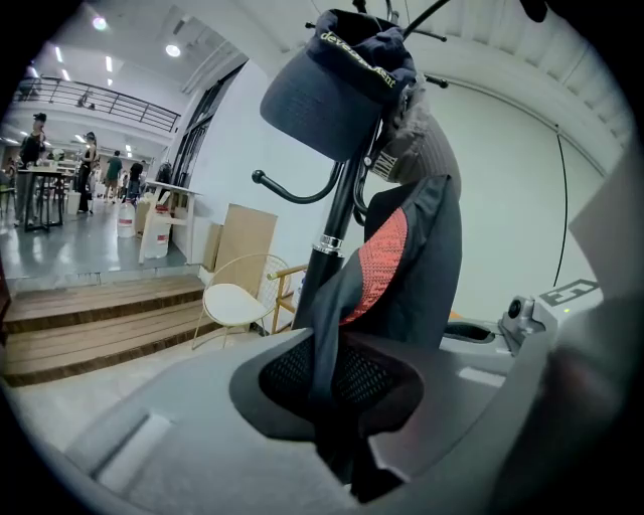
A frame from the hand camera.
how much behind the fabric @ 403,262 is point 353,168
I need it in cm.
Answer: 8.8 centimeters
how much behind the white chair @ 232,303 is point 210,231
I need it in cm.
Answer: 57.2 centimeters
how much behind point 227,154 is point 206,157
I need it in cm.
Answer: 20.9 centimeters
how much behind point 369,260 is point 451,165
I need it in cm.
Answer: 3.8 centimeters
